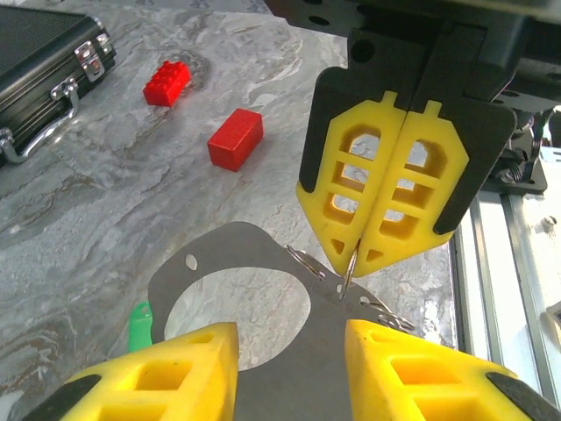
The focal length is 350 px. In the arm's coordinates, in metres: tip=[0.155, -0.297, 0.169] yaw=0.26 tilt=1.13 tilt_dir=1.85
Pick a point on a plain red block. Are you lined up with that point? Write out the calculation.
Plain red block: at (235, 138)
Where the gripper would land if lowered vertically: below the image
Error right in the image ≈ -0.055 m
Error up in the image ≈ 0.232 m
Image right, in the arm's axes = (cos(yaw), sin(yaw)) = (cos(0.26), sin(0.26)) = (0.966, 0.257)
Image up, in the arm's axes = (-sin(yaw), cos(yaw)) = (-0.257, 0.966)
Move = error right × image right + error up × image up = -0.055 × (0.966, 0.257) + 0.232 × (-0.257, 0.966) = (-0.113, 0.210) m
Target = tip + move = (0.155, -0.297) + (-0.113, 0.210) = (0.042, -0.087) m
Distance to move = √((-0.113)² + 0.210²) = 0.238 m
Lined up (within 0.02 m)? 0.238 ≥ 0.02, so no
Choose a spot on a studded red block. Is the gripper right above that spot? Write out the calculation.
Studded red block: at (166, 83)
Where the gripper would land if lowered vertically: below the image
Error right in the image ≈ -0.148 m
Error up in the image ≈ 0.341 m
Image right, in the arm's axes = (cos(yaw), sin(yaw)) = (cos(0.26), sin(0.26)) = (0.966, 0.257)
Image up, in the arm's axes = (-sin(yaw), cos(yaw)) = (-0.257, 0.966)
Move = error right × image right + error up × image up = -0.148 × (0.966, 0.257) + 0.341 × (-0.257, 0.966) = (-0.231, 0.291) m
Target = tip + move = (0.155, -0.297) + (-0.231, 0.291) = (-0.076, -0.006) m
Distance to move = √((-0.231)² + 0.291²) = 0.372 m
Lined up (within 0.02 m)? 0.372 ≥ 0.02, so no
